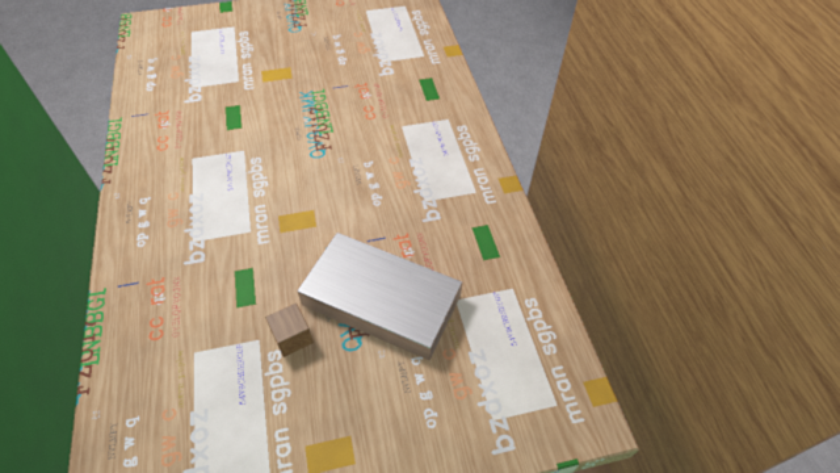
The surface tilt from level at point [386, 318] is 0°.
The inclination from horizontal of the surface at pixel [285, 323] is 0°.
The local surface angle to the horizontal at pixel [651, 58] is 90°.
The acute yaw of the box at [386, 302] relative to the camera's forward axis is 67°.
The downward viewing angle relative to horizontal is 54°.
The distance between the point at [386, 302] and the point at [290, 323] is 0.10m.
